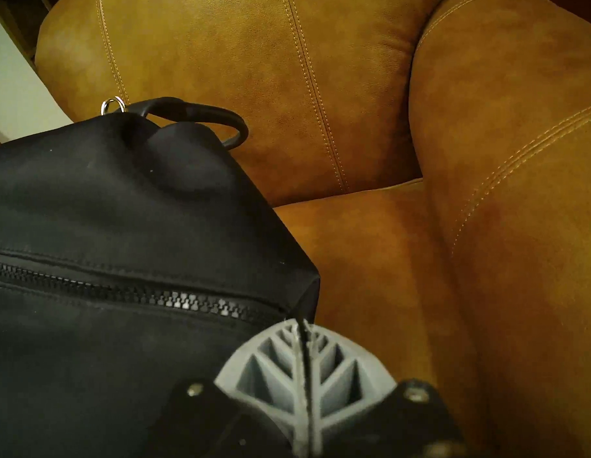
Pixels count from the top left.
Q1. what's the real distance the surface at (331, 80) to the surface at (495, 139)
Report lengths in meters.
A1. approximately 0.243 m

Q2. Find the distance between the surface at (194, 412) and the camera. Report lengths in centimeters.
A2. approximately 6.7 cm

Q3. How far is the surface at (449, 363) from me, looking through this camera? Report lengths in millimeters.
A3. approximately 238 mm

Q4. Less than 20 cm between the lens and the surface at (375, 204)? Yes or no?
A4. no

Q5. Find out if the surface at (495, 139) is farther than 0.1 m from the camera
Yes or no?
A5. yes

